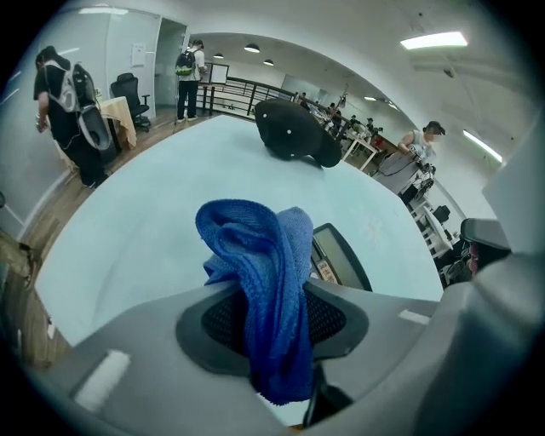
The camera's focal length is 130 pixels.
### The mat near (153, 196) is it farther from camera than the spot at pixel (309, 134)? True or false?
false

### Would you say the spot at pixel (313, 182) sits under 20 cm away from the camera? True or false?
false

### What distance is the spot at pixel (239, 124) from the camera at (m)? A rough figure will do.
0.44 m

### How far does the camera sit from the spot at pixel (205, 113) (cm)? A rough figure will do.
244 cm

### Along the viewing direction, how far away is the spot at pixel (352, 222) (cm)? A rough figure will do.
27 cm

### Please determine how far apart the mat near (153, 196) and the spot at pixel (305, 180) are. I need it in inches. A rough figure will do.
12 in

